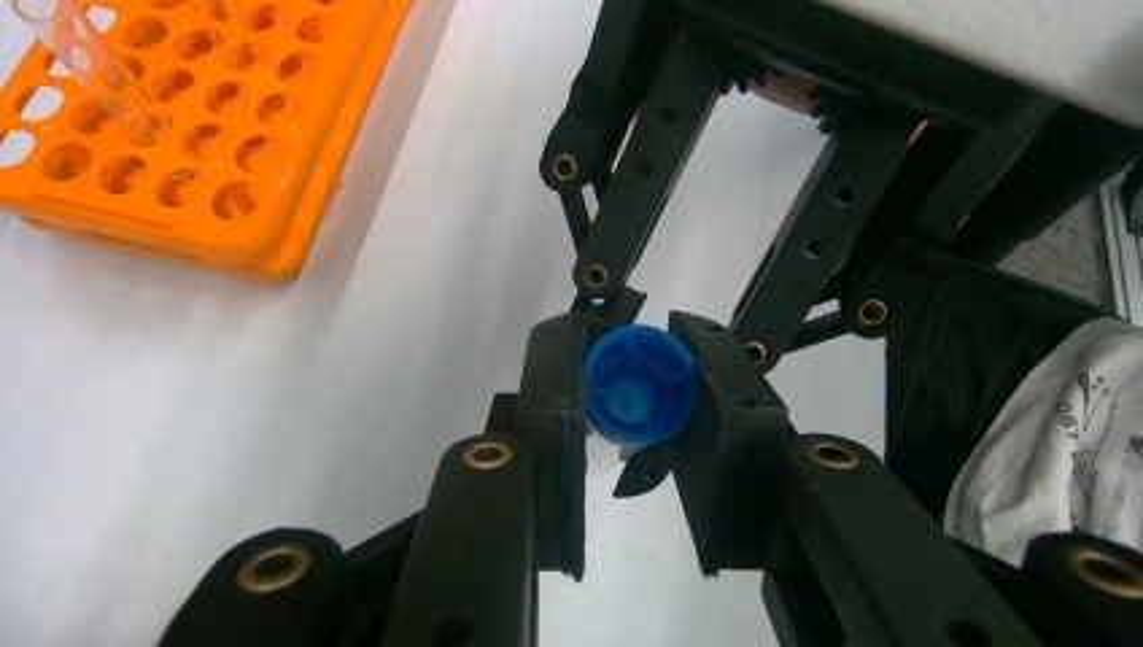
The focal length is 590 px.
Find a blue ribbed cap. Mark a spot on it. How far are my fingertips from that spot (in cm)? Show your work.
Where the fingertips would meet: pixel (624, 357), depth ≈ 11.2 cm
Blue ribbed cap: pixel (640, 386), depth ≈ 9.4 cm
Forward = object depth - fingertip depth = 9.4 - 11.2 = -1.8 cm
Right of the fingertips ≈ 0.1 cm
Down from the fingertips ≈ 0.4 cm
Distance = √(forward² + right² + down²) = √((-1.8)² + 0.1² + 0.4²) = 1.8 cm
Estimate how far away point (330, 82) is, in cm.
24.8
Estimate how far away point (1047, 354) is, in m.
0.381
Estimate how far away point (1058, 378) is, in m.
0.358
